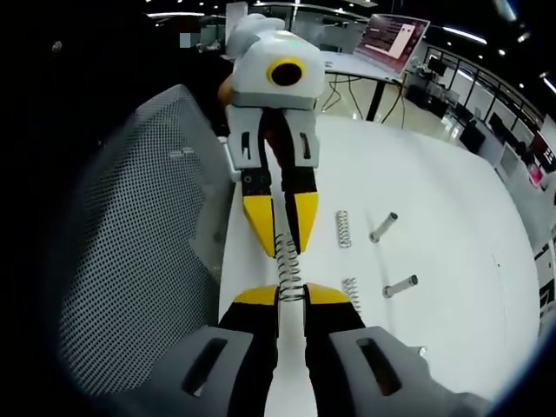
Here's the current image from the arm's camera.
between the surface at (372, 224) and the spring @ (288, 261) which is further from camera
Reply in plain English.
Looking at the surface at (372, 224) and the spring @ (288, 261), the one further back is the surface at (372, 224).

